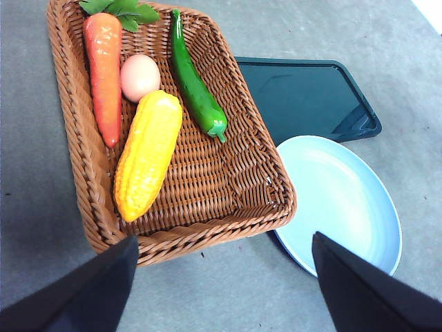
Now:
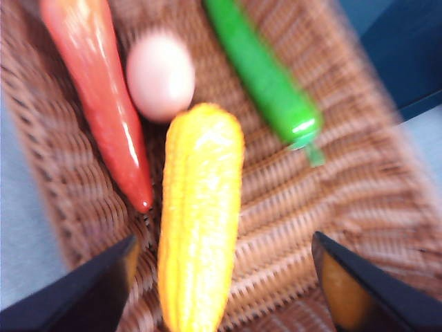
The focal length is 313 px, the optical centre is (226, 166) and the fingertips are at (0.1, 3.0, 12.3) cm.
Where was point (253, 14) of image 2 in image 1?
[199, 70]
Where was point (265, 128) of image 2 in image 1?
[196, 128]
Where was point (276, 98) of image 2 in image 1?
[205, 106]
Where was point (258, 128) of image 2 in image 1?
[193, 127]
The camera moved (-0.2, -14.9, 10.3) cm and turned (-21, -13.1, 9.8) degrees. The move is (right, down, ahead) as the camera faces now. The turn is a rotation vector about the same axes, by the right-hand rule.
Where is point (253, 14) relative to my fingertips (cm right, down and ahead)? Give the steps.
Same point in image 1: (199, 70)
Lens distortion: small
Without the rotation = (199, 70) rotated by (21, 13.1, -9.8) degrees = (243, -78)
Disparity in y = -78 - 14 = -92 px
Pixels from centre = -78 - 166 = -244 px
Depth = (focal length × move down - pixels from centre × move ahead) / disparity = (313 × (-14.9) - (-244) × 10.3) / (-92) = (-4663.7 - (-2513.2)) / (-92) = -2150.5 / (-92) = 23.4 cm
Right of the camera ≈ 2.0 cm
Down from the camera ≈ -11.2 cm
From the fingertips = (right, down, depth) - fingertips = (2.0, -11.2, 23.4) - (0.1, 3.0, 12.3) = (1.9, -14.2, 11.1) cm
Would the fingertips close on that exact spot? no
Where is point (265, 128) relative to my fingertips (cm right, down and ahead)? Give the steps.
Same point in image 1: (196, 128)
Lens distortion: small
Without the rotation = (196, 128) rotated by (21, 13.1, -9.8) degrees = (252, 0)
Disparity in y = 0 - 128 = -128 px
Pixels from centre = 0 - 166 = -166 px
Depth = (focal length × move down - pixels from centre × move ahead) / disparity = (313 × (-14.9) - (-166) × 10.3) / (-128) = (-4663.7 - (-1709.8)) / (-128) = -2953.9 / (-128) = 23.1 cm
Right of the camera = (x - centre x) × depth / focal length = (265 - 226) × 23.1 / 313 = 2.9 cm
Down from the camera = (y - centre y) × depth / focal length = (128 - 166) × 23.1 / 313 = -2.8 cm
From the fingertips = (right, down, depth) - fingertips = (2.9, -2.8, 23.1) - (0.1, 3.0, 12.3) = (2.8, -5.8, 10.8) cm
Would the fingertips close on that exact spot? no
